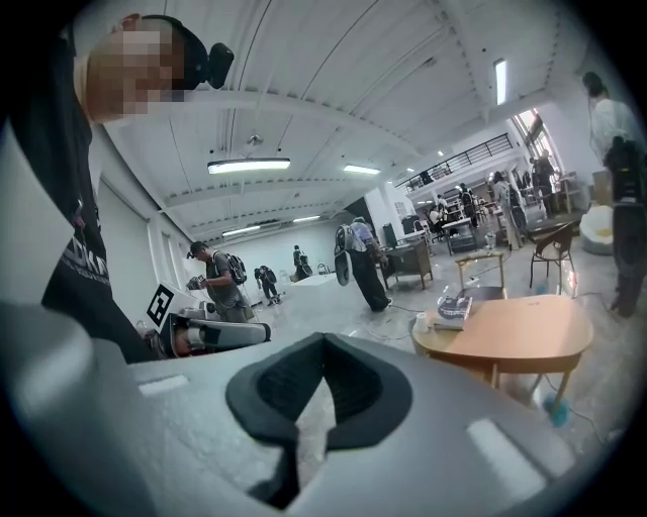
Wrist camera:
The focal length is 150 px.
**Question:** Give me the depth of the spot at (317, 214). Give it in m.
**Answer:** approx. 4.983 m

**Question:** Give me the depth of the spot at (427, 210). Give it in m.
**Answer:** approx. 4.434 m

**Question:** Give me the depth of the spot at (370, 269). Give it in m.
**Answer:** approx. 2.033 m

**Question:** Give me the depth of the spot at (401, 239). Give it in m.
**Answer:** approx. 4.301 m

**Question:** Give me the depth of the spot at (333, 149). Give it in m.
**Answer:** approx. 2.562 m

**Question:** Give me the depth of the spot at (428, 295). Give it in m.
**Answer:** approx. 1.982 m

